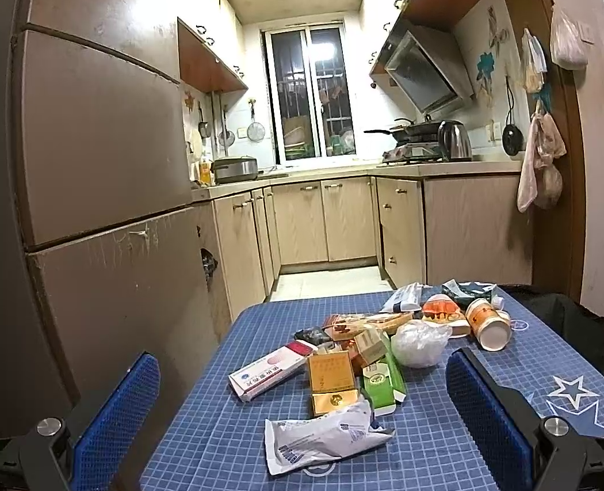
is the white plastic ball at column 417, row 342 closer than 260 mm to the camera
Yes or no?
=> No.
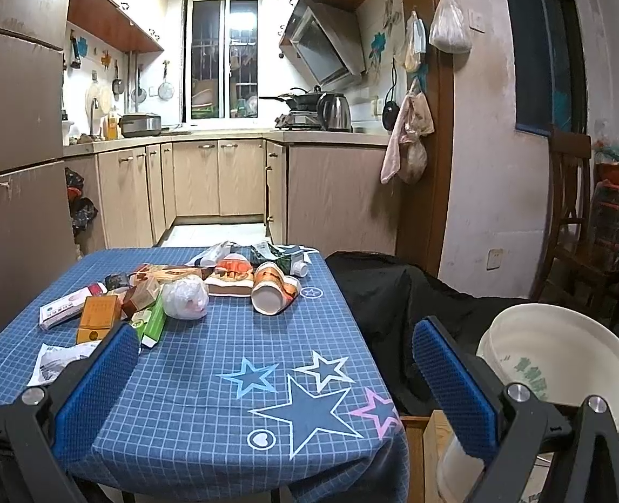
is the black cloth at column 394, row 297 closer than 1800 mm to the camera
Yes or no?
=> Yes.
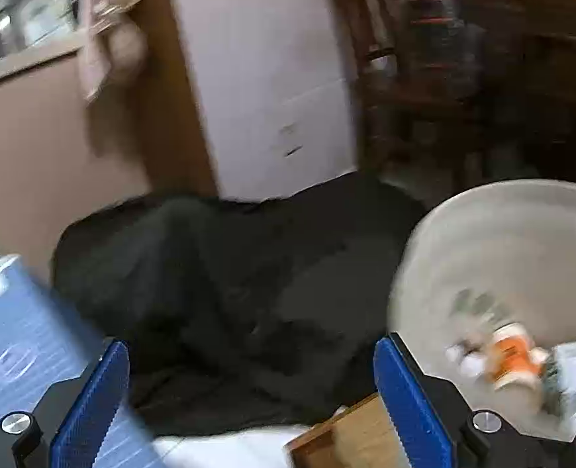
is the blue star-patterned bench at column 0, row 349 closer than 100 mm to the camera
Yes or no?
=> No.
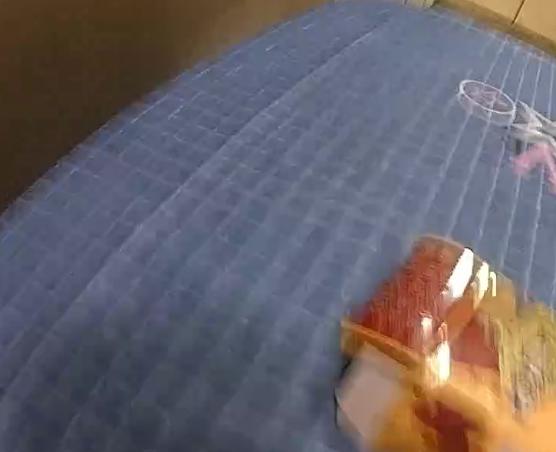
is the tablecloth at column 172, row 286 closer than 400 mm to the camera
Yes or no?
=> Yes.
